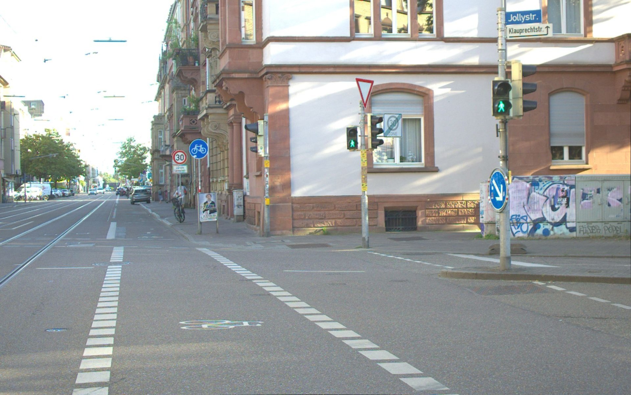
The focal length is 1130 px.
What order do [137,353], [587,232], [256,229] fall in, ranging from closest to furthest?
[137,353], [587,232], [256,229]

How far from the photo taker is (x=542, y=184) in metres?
29.0

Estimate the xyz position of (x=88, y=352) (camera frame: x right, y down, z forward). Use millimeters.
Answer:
(-2016, 1414, 10103)

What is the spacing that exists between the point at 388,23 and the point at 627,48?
7.30 meters

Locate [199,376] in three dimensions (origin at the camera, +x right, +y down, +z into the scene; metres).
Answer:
(-0.89, 1.42, 8.79)

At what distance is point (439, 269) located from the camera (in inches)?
781

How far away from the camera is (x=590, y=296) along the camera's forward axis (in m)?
14.7

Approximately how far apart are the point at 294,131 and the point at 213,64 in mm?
31276

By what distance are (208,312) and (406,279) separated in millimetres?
4807

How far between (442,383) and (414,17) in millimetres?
31170

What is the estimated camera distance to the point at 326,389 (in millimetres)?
8202

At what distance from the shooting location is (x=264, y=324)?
39.5ft

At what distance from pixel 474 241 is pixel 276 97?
802 cm

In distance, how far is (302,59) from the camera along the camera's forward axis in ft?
107

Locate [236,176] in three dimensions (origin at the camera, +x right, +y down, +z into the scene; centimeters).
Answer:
(-344, -75, 5004)

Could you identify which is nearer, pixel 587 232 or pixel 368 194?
pixel 587 232

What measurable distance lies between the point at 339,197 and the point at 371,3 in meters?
8.83

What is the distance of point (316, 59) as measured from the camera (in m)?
32.6

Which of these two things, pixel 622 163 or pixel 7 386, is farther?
pixel 622 163

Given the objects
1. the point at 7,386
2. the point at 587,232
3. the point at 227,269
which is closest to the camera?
the point at 7,386

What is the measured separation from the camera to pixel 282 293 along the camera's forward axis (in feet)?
50.1

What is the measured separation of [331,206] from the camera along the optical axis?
32.6 m
